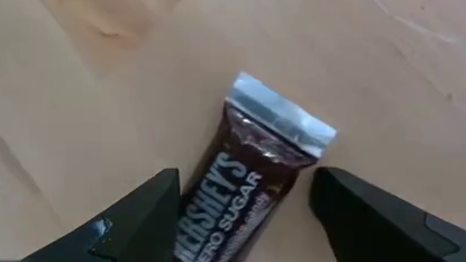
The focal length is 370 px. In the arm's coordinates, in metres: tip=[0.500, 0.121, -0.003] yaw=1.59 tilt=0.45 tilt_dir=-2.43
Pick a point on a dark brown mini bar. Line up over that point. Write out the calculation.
Dark brown mini bar: pixel (233, 209)
Spot straight below the gripper: (261, 188)
Error right in the picture ≈ -0.006 m
Error up in the picture ≈ -0.005 m
Picture right, in the arm's axes = (cos(yaw), sin(yaw)) = (cos(1.59), sin(1.59)) = (-0.019, 1.000)
Picture up, in the arm's axes = (-sin(yaw), cos(yaw)) = (-1.000, -0.019)
Move = error right · picture right + error up · picture up = -0.006 · (-0.019, 1.000) + (-0.005) · (-1.000, -0.019) = (0.005, -0.006) m
Target = tip + move = (0.500, 0.121) + (0.005, -0.006) = (0.505, 0.115) m
Length of the move = √(0.005² + (-0.006)²) = 0.008 m
Lined up before moving (within 0.02 m)? 0.008 < 0.02, so yes
